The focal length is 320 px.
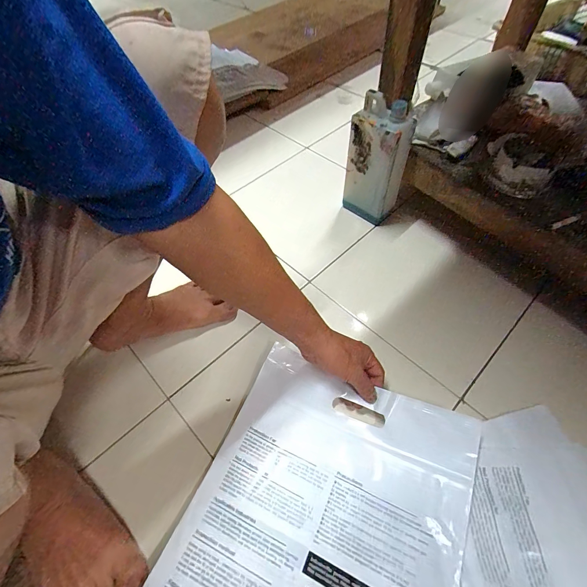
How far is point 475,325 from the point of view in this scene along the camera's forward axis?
657 mm

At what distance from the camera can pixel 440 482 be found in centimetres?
38.3

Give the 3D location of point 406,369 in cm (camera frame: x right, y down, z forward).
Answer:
(24.4, 16.5, 70.0)

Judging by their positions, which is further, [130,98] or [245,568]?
[245,568]

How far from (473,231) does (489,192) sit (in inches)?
3.06

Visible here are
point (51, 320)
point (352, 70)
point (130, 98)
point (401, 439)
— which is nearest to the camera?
point (130, 98)

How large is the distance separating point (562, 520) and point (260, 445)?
37.2cm

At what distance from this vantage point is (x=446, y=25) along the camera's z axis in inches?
53.29

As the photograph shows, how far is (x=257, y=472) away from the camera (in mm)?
413

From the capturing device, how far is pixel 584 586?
0.354 metres

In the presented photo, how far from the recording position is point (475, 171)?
53.4 cm

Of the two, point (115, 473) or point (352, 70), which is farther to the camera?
point (352, 70)

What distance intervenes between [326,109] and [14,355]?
0.942m

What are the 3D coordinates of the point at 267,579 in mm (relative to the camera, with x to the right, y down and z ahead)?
(-29, 314, 355)

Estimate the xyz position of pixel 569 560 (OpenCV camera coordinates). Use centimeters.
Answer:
(31.2, 30.2, 36.5)

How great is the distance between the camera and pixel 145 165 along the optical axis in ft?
0.814

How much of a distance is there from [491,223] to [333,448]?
457mm

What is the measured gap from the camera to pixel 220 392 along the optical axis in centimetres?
48.3

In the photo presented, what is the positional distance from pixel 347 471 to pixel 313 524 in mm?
70

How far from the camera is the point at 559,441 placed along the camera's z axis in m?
0.420

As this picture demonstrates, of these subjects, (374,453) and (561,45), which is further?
(561,45)

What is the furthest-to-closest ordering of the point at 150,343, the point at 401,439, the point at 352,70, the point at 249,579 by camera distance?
the point at 352,70
the point at 150,343
the point at 401,439
the point at 249,579

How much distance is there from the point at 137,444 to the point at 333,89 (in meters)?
1.021
